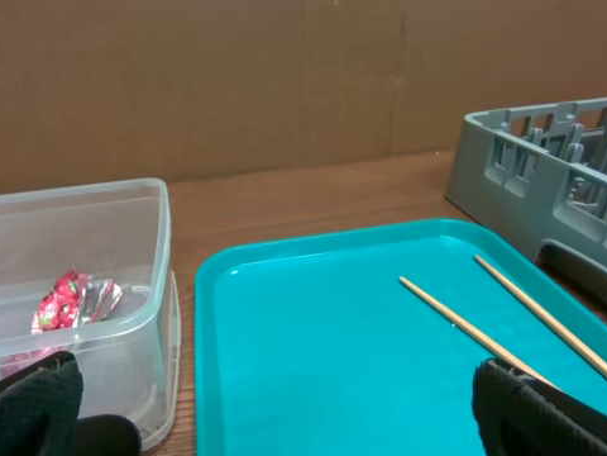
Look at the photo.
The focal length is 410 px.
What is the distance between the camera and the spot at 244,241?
45.4 centimetres
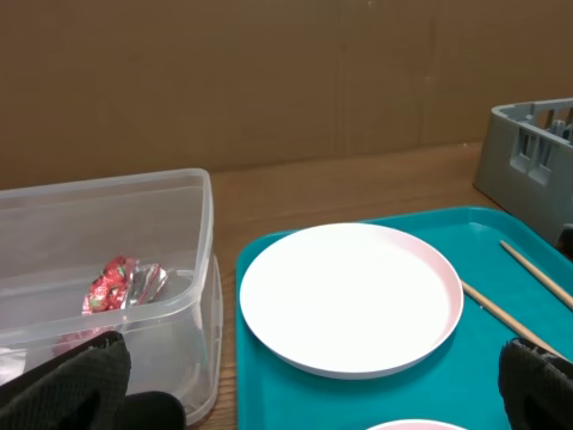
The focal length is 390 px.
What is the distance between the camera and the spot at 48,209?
35.4 centimetres
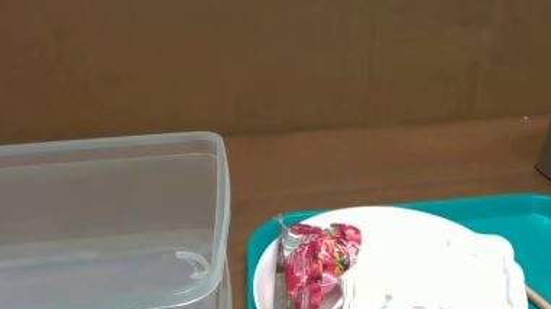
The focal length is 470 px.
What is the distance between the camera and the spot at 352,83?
60.3 centimetres
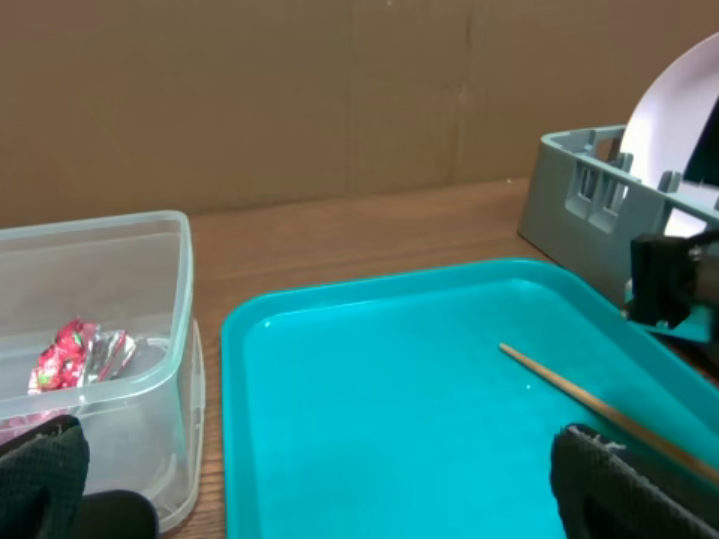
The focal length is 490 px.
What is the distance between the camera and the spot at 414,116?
60.3 centimetres
